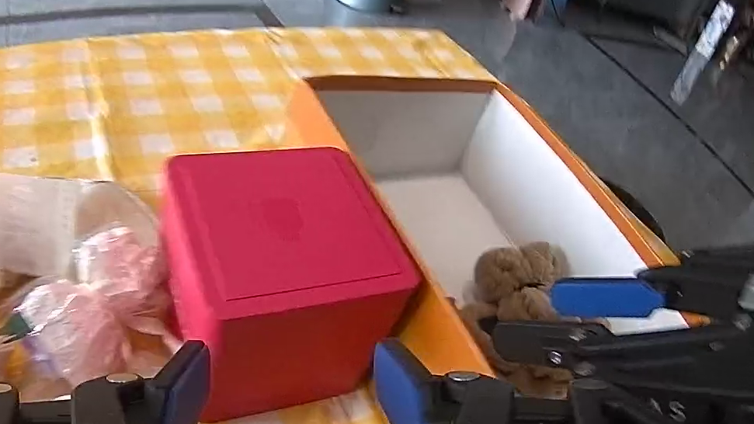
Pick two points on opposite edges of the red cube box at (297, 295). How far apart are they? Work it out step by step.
Physical size ≈ 15.6 cm
Edge pixels: (268, 150), (319, 399)
Apparent size = √((319 - 268)² + (399 - 150)²) = 254 px
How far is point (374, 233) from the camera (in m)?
0.316
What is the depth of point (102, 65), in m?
0.575
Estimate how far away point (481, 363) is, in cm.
27.0
